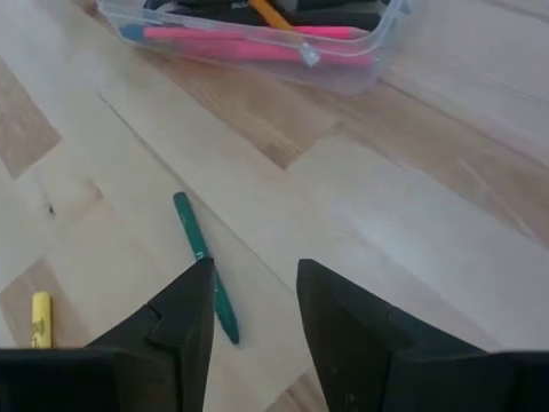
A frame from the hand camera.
<question>Along the approach direction, how far must the gripper still advance to reach the yellow marker at pixel (44, 326) (mm)?</question>
<answer>around 70 mm</answer>
<question>What's the range from the camera to the green pen (mm)?</question>
<answer>around 179 mm</answer>
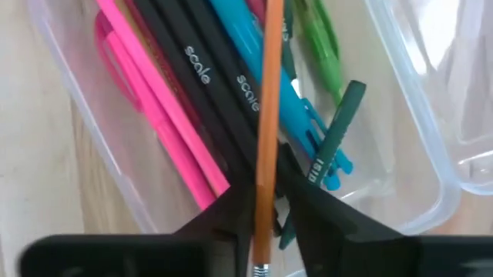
<question>Along the approach direction, how far must the gripper still advance to reach the orange pencil at pixel (273, 38) (mm)?</question>
<answer>around 11 mm</answer>
<question>What's the range from the camera to the green pen at pixel (317, 28) (mm)?</question>
<answer>around 125 mm</answer>
